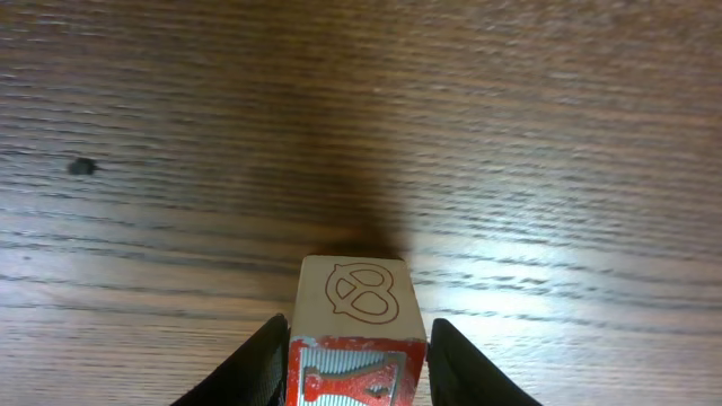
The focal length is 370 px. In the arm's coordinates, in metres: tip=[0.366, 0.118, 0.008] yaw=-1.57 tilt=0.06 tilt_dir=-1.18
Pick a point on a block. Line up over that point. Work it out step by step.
Block: at (357, 349)
Spot straight below the gripper: (357, 336)
Gap right in the picture ≈ -0.001 m
Gap up in the picture ≈ 0.011 m, after correcting for the viewing angle (in raw pixels, the point is below the landing spot)
Picture right, in the arm's axes = (cos(yaw), sin(yaw)) = (cos(-1.57), sin(-1.57)) = (0.001, -1.000)
Picture up, in the arm's axes = (-sin(yaw), cos(yaw)) = (1.000, 0.001)
Move = gap right · picture right + gap up · picture up = -0.001 · (0.001, -1.000) + 0.011 · (1.000, 0.001) = (0.011, 0.001) m
Target = tip + move = (0.366, 0.118) + (0.011, 0.001) = (0.377, 0.119) m
Distance to move = √(0.011² + 0.001²) = 0.011 m
Lined up to begin with (within 0.02 m)? 0.011 < 0.02, so yes
